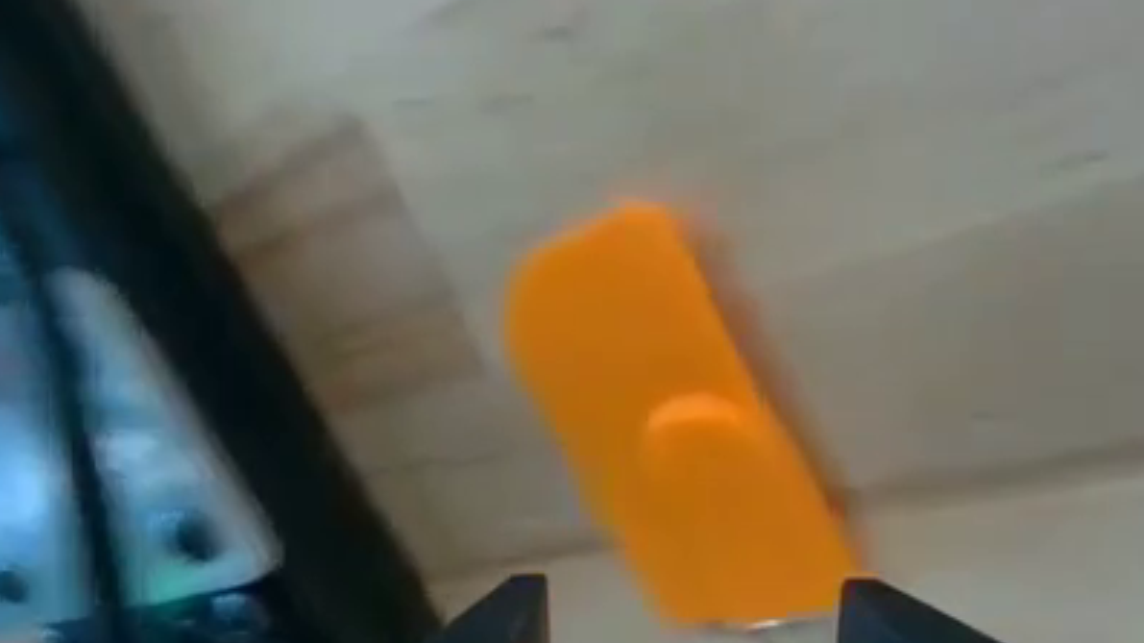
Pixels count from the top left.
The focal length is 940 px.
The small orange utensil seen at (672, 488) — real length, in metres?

0.060

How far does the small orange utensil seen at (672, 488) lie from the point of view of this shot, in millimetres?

125

